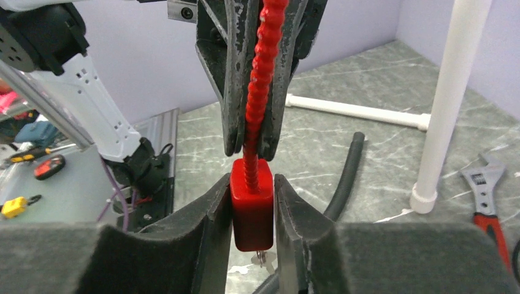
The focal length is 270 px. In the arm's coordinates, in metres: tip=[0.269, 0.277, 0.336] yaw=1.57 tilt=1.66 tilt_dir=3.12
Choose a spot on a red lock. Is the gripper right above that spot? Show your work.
Red lock: pixel (253, 204)
Going straight down, the gripper lands: below the image
Error right in the image ~ 0.006 m
Error up in the image ~ -0.032 m (measured parallel to the ground, though from here the point appears above the landing spot)
Image right, in the arm's axes = (cos(yaw), sin(yaw)) = (cos(1.57), sin(1.57)) = (0.001, 1.000)
Image up, in the arm's axes = (-sin(yaw), cos(yaw)) = (-1.000, 0.001)
Move = error right * image right + error up * image up = 0.006 * (0.001, 1.000) + (-0.032) * (-1.000, 0.001) = (0.032, 0.006) m
Target = tip + move = (0.269, 0.277) + (0.032, 0.006) = (0.301, 0.283) m
Length of the move = sqrt(0.032**2 + 0.006**2) = 0.033 m
Lined up (within 0.02 m)? 0.033 >= 0.02, so no
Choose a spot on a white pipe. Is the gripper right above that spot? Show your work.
White pipe: pixel (423, 200)
Going straight down, the gripper lands: below the image
Error right in the image ~ 0.187 m
Error up in the image ~ 0.134 m
Image right, in the arm's axes = (cos(yaw), sin(yaw)) = (cos(1.57), sin(1.57)) = (0.001, 1.000)
Image up, in the arm's axes = (-sin(yaw), cos(yaw)) = (-1.000, 0.001)
Move = error right * image right + error up * image up = 0.187 * (0.001, 1.000) + 0.134 * (-1.000, 0.001) = (-0.134, 0.187) m
Target = tip + move = (0.269, 0.277) + (-0.134, 0.187) = (0.135, 0.464) m
Length of the move = sqrt((-0.134)**2 + 0.187**2) = 0.230 m
Lined up (within 0.02 m)? 0.230 >= 0.02, so no
